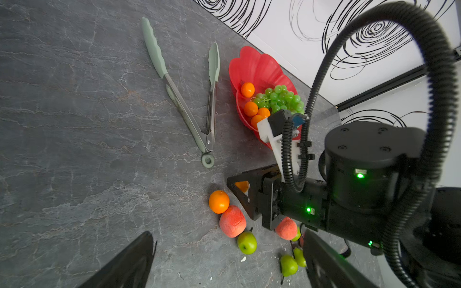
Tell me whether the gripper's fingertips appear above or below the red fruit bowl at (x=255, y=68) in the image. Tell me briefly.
The gripper's fingertips appear below the red fruit bowl at (x=255, y=68) in the image.
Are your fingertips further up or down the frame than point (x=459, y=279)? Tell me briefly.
In the frame, the fingertips appear further up.
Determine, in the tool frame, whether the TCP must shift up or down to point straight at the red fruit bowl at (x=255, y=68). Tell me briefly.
It's up in the gripper's frame.
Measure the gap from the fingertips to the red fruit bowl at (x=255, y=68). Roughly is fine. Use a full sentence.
The straight-line distance between the gripper tips and the red fruit bowl at (x=255, y=68) is 41cm.
